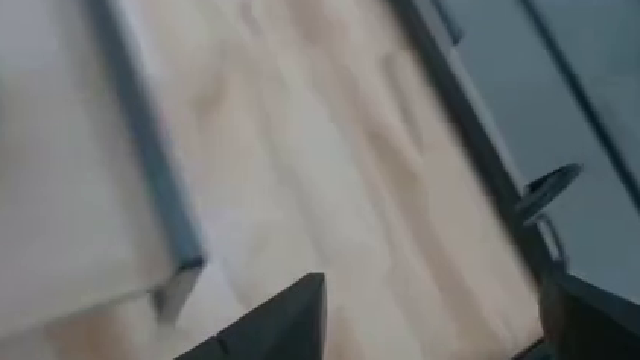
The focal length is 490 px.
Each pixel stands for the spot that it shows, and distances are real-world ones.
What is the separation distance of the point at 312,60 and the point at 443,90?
0.419ft

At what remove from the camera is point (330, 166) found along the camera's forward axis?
0.411m

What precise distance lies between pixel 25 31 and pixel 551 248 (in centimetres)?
40.7

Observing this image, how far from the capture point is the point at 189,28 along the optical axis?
1.370 feet

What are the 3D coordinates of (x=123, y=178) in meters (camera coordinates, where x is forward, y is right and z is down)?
(0.212, -0.078, 0.000)

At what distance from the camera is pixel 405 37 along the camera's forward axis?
1.594 ft

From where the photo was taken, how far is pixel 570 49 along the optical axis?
6.122ft

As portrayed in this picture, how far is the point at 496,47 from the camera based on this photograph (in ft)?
5.703

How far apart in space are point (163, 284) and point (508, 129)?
1.591 m

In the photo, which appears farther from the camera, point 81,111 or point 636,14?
point 636,14

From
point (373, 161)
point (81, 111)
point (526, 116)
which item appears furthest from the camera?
point (526, 116)

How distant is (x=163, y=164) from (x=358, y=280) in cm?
21.9

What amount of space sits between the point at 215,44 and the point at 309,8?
99 mm

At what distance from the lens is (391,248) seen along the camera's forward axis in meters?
0.401

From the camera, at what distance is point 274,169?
396 millimetres

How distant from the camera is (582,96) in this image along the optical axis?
1795mm

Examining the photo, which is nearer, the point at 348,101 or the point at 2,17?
the point at 2,17

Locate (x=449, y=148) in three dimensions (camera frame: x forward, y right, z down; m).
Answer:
(0.455, 0.122, -0.030)

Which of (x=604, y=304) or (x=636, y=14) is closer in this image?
(x=604, y=304)

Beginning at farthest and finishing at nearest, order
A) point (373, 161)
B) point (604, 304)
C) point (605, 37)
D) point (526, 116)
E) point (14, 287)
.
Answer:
1. point (605, 37)
2. point (526, 116)
3. point (373, 161)
4. point (14, 287)
5. point (604, 304)

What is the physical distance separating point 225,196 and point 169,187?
6.86 inches

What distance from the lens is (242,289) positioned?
35.5 cm

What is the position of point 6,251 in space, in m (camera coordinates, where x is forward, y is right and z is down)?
(0.192, -0.112, 0.026)
